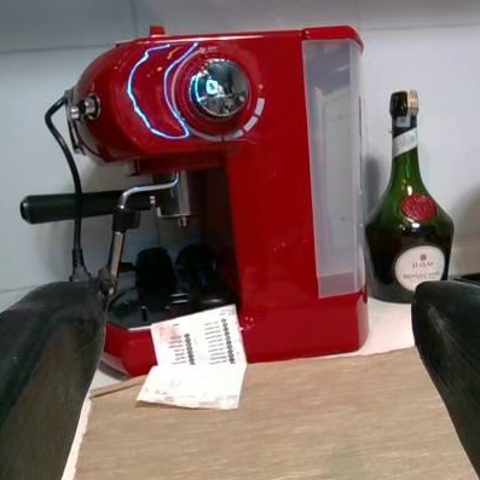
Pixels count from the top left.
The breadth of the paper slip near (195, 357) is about 7.5 cm.
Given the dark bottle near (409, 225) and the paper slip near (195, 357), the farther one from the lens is the dark bottle.
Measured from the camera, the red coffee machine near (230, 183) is 40.4 cm away.
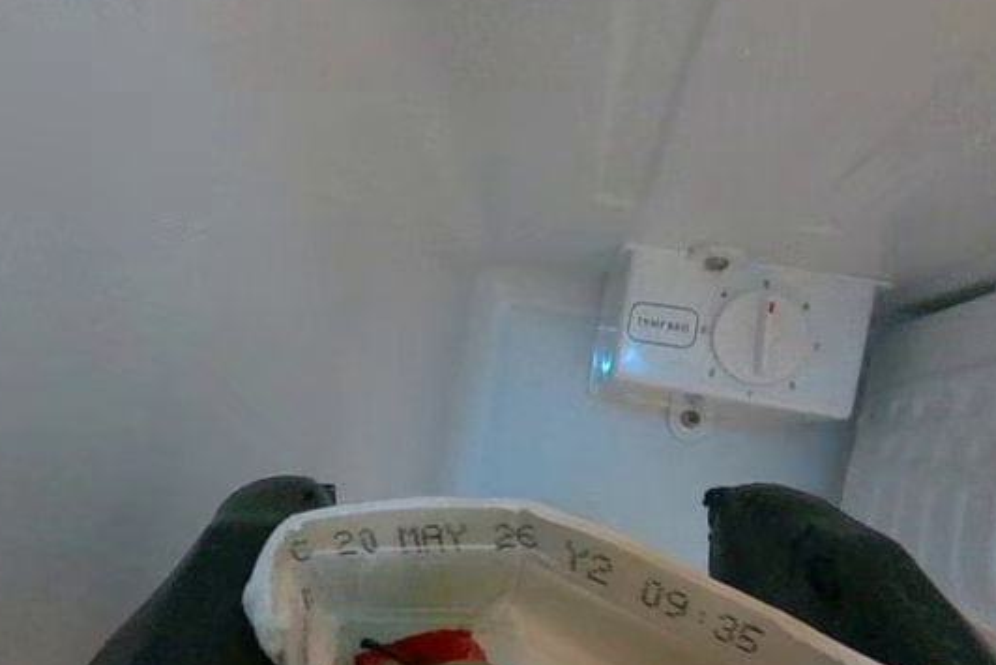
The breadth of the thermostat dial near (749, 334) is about 3.2 cm.
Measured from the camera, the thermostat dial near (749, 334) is 26.0 cm away.
